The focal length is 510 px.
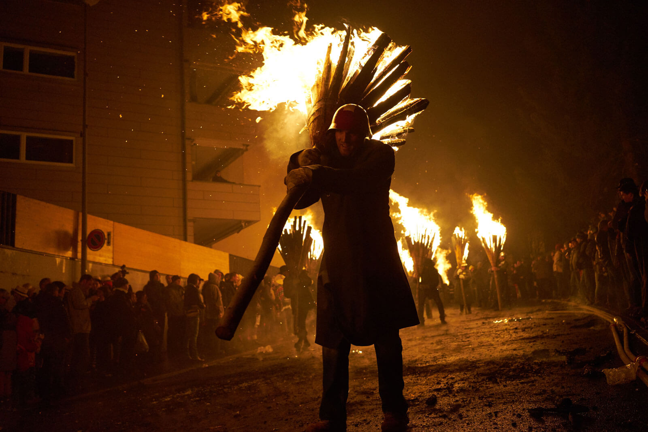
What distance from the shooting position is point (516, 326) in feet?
33.3

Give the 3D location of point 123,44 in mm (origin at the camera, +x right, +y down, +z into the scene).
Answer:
(-8979, -7683, 22797)

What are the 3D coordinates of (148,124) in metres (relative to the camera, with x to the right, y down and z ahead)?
(-8.03, -4.19, 23.30)

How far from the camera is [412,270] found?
771 inches

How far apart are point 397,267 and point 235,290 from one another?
38.0 feet

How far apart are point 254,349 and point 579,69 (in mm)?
18987

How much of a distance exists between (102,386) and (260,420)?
241 inches

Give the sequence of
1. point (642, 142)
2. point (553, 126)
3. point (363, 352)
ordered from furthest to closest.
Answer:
point (553, 126) > point (642, 142) > point (363, 352)

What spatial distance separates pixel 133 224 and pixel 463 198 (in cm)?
3128

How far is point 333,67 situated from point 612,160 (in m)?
22.4

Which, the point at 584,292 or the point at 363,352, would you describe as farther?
the point at 584,292

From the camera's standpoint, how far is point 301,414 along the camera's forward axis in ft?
14.7

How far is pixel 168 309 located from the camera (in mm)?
12891

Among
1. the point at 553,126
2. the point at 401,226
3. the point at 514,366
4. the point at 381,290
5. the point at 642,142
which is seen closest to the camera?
the point at 381,290

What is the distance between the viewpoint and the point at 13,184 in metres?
19.8

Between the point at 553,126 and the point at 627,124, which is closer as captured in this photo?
the point at 627,124

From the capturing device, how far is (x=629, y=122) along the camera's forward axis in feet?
68.2

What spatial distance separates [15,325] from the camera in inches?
328

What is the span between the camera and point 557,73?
78.4ft

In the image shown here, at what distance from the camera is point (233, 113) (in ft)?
84.8

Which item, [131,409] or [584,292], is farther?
[584,292]

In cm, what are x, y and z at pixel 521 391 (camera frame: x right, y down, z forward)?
(160, 143, 414)

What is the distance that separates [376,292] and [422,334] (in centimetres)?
832
